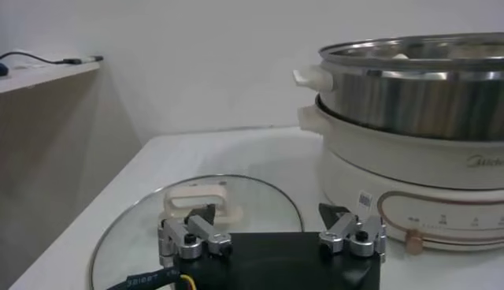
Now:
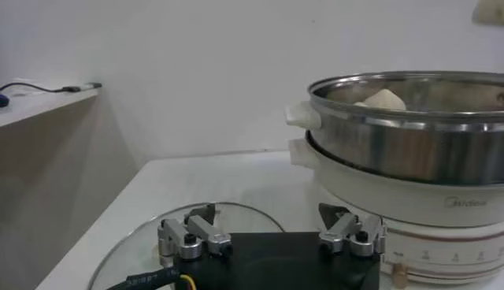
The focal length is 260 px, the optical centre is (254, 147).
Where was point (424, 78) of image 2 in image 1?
[443, 42]
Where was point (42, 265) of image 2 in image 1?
[51, 241]
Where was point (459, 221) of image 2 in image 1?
[481, 182]
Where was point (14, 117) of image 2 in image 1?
[14, 84]
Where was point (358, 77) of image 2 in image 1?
[372, 43]
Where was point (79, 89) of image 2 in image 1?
[80, 61]
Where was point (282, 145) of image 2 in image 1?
[289, 121]
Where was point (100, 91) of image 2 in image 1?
[102, 64]
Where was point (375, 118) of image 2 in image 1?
[392, 71]
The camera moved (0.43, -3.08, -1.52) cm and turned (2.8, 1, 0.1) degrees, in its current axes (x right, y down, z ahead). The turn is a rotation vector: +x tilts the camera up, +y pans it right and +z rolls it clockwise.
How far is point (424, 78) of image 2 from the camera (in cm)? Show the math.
In image 1: (443, 42)
Lens distortion: small
With the camera's turn undone = (443, 42) rotated by (-2.8, -1, -0.1) degrees = (433, 57)
Parallax in y = 57 - 78 = -21 px
Pixels from centre = 57 - 147 = -90 px
Depth = (focal length * move down - pixels from centre * move ahead) / parallax = (260 * (-3.08) - (-90) * (-1.52)) / (-21) = (-800.8 - 136.8) / (-21) = -937.6 / (-21) = 44.6 cm
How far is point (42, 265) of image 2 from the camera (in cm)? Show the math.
In image 1: (51, 241)
Lens distortion: small
With the camera's turn undone = (51, 241) rotated by (-2.8, -1, -0.1) degrees = (40, 257)
Parallax in y = 257 - 265 = -8 px, too small to triangulate
Depth by eye ~ 88.6 cm
